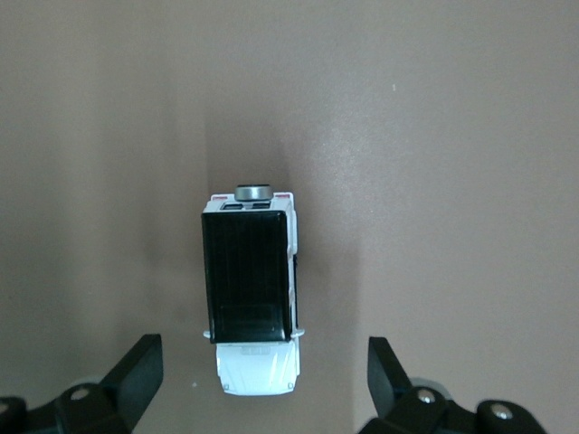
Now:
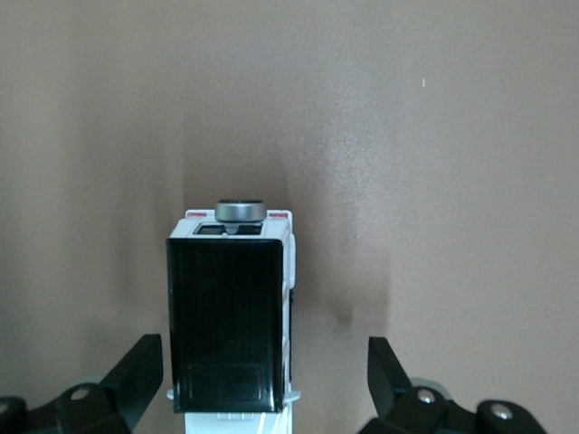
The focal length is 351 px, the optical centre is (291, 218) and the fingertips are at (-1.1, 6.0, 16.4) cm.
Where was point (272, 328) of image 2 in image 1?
[280, 277]
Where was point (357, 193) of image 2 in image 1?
[345, 178]
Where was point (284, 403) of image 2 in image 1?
[292, 337]
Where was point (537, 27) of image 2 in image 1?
[484, 39]
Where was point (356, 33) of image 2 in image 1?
[339, 50]
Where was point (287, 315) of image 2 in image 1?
[292, 271]
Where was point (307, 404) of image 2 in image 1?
[309, 342]
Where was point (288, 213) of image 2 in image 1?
[290, 194]
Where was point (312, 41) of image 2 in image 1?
[304, 58]
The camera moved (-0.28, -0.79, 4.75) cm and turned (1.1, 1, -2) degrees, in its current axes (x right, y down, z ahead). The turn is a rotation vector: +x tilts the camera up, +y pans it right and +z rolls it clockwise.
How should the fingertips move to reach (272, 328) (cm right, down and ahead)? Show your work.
Same point in image 1: (280, 277)
Lens distortion: small
Corrected for the turn = (280, 277) rotated by (-1.1, -1, 2) degrees = (272, 283)
Disparity in y = 283 - 328 = -45 px
Pixels from centre = 283 - 218 = 65 px
Depth = (focal length * move down - pixels from centre * move ahead) / disparity = (351 * (-0.79) - 65 * 4.75) / (-45) = (-277.29 - 308.75) / (-45) = -586.04 / (-45) = 13.0 cm
Right of the camera = (x - centre x) * depth / focal length = (272 - 291) * 13.0 / 351 = -0.7 cm
Down from the camera = (y - centre y) * depth / focal length = (328 - 218) * 13.0 / 351 = 4.1 cm
Offset = (right, down, depth) - fingertips = (-0.7, 4.1, 13.0) - (-1.1, 6.0, 16.4) = (0.4, -1.9, -3.4) cm
Would the fingertips close on that exact spot? no
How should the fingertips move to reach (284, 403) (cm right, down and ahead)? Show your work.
Same point in image 1: (292, 337)
Lens distortion: small
Corrected for the turn = (292, 337) rotated by (-1.1, -1, 2) degrees = (282, 344)
Disparity in y = 344 - 403 = -59 px
Pixels from centre = 344 - 218 = 126 px
Depth = (focal length * move down - pixels from centre * move ahead) / disparity = (351 * (-0.79) - 126 * 4.75) / (-59) = (-277.29 - 598.5) / (-59) = -875.79 / (-59) = 14.8 cm
Right of the camera = (x - centre x) * depth / focal length = (284 - 291) * 14.8 / 351 = -0.3 cm
Down from the camera = (y - centre y) * depth / focal length = (403 - 218) * 14.8 / 351 = 7.8 cm
Offset = (right, down, depth) - fingertips = (-0.3, 7.8, 14.8) - (-1.1, 6.0, 16.4) = (0.8, 1.8, -1.6) cm
Would the fingertips close on that exact spot? maybe
